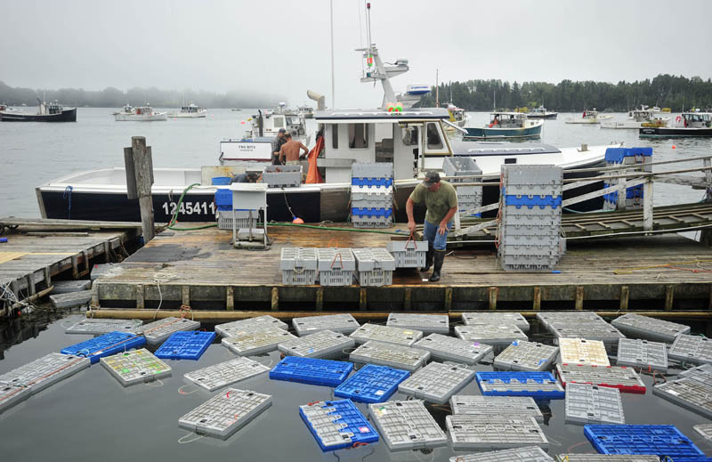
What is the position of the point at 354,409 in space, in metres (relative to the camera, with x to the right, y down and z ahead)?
(-0.01, 1.64, 5.42)

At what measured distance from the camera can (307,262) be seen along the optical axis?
24.9 ft

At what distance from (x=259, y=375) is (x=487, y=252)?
15.1 ft

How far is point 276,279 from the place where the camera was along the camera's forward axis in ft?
26.3

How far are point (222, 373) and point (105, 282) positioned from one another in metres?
2.66

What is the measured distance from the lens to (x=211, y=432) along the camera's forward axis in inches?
203

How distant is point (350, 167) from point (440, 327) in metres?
5.31

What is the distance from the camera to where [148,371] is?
626 centimetres

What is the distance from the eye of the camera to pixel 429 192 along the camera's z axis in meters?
7.88

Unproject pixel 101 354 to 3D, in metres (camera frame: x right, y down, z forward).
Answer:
(-2.88, 1.39, 6.63)

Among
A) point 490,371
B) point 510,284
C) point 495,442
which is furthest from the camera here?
point 510,284

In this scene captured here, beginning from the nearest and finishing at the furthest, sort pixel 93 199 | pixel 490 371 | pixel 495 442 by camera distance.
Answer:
pixel 495 442
pixel 490 371
pixel 93 199

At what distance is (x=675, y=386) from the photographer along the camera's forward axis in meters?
5.89

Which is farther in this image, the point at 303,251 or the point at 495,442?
the point at 303,251

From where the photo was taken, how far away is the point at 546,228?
823cm

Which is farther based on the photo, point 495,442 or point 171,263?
point 171,263

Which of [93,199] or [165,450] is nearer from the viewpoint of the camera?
[165,450]

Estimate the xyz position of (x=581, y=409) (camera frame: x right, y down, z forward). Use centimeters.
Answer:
(208, 164, 541)

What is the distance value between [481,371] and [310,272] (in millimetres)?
2557

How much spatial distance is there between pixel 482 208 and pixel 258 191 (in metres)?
3.59

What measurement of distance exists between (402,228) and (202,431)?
6055 millimetres

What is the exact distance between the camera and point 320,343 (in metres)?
6.90

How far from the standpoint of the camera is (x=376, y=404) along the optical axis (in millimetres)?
5496
